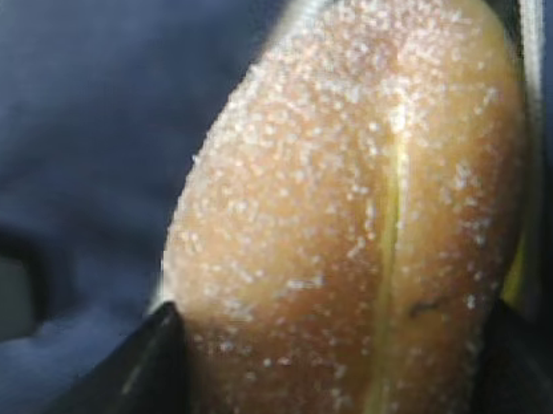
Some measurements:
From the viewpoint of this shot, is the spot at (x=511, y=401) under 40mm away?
no

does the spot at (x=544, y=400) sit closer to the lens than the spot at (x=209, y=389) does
yes

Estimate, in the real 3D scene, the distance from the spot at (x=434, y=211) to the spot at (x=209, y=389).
44mm

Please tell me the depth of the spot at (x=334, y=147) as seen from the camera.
92mm

